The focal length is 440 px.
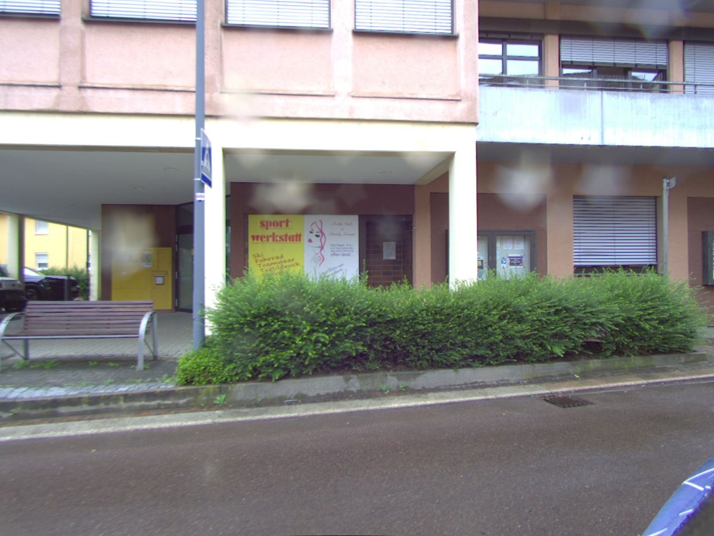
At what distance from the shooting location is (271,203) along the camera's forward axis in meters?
9.37

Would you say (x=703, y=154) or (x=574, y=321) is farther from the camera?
(x=703, y=154)

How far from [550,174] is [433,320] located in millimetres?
6223

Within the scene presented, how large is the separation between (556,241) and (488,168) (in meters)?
2.22

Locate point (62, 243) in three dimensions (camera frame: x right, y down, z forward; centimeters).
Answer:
(-2278, -182, 3350)

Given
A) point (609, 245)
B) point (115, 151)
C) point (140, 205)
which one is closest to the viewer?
point (115, 151)

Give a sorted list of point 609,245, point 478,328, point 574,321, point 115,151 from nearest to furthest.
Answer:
1. point 478,328
2. point 574,321
3. point 115,151
4. point 609,245

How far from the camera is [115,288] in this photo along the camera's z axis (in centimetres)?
1203

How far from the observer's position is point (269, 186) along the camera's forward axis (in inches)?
368

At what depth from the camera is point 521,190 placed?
1002 centimetres

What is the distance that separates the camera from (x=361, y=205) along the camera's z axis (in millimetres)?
9600

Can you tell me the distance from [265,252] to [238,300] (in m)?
4.49

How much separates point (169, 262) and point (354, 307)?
864cm

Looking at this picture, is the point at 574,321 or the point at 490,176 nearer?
the point at 574,321

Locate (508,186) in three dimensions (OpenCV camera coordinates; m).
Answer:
(3.35, -1.75, 9.96)

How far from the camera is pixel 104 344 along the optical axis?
23.8 feet

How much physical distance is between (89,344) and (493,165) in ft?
28.4

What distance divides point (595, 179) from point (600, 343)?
4.51 meters

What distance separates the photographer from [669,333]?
270 inches

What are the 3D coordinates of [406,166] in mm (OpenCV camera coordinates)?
(919, -1828, 8352)

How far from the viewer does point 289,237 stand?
951 cm

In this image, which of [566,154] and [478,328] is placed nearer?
[478,328]

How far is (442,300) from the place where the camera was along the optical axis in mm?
5786
